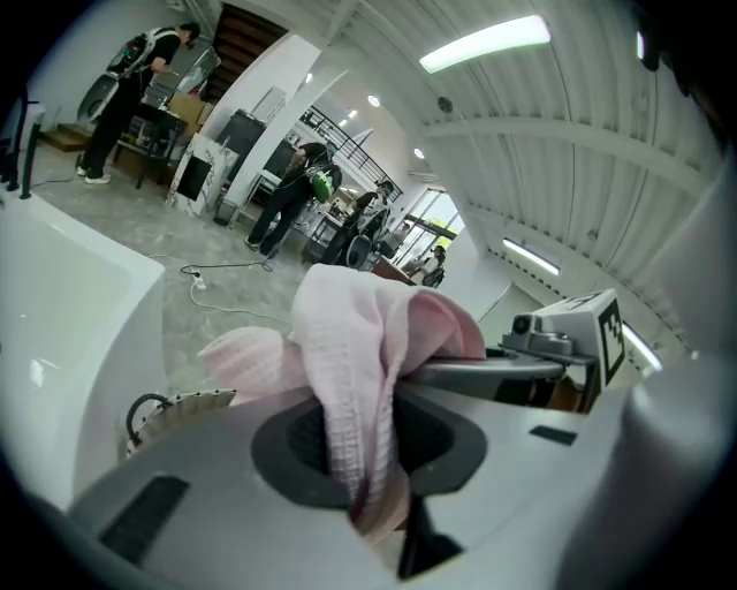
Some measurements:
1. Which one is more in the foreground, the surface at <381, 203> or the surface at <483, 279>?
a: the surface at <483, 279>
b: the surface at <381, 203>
b
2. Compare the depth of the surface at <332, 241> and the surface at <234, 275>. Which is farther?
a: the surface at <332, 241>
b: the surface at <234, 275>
a
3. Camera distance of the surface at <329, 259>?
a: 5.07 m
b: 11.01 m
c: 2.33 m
c
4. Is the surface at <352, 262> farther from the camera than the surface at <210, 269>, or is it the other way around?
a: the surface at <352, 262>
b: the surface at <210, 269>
a
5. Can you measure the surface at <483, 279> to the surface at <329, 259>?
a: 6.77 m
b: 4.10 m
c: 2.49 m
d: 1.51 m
b
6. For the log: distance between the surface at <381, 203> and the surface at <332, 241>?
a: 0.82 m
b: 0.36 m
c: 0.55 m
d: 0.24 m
a
